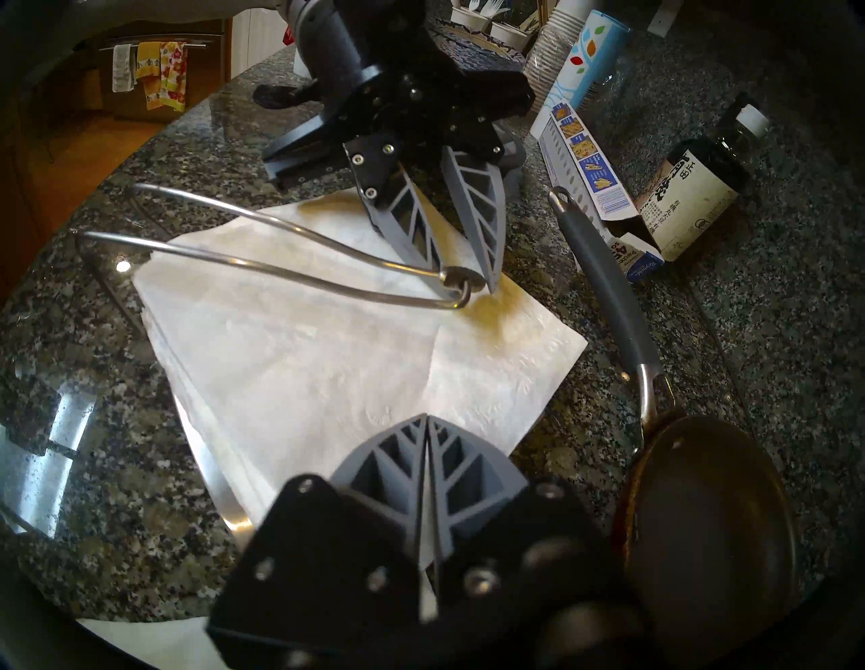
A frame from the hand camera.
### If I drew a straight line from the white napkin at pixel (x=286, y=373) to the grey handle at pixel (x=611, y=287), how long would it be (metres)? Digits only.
0.200

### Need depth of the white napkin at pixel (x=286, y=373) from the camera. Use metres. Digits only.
0.117

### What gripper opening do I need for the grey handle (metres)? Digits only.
0.023

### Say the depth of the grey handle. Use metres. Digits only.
0.208

